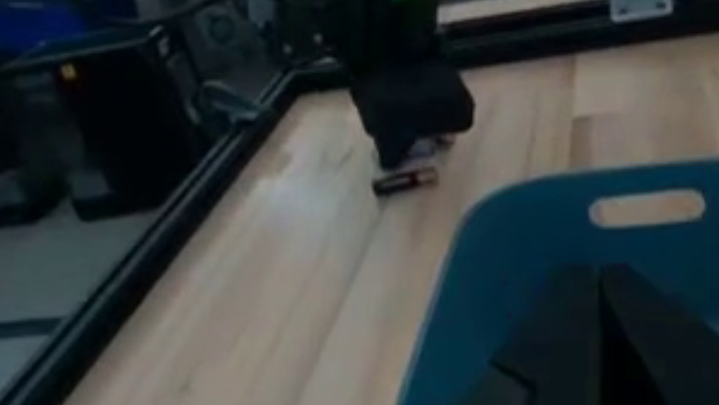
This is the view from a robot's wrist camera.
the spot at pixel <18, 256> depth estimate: 102.2 in
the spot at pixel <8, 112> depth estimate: 107.8 in
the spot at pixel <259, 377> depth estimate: 15.6 in
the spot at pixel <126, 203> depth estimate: 104.8 in
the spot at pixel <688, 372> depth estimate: 2.7 in
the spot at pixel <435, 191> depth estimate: 19.6 in
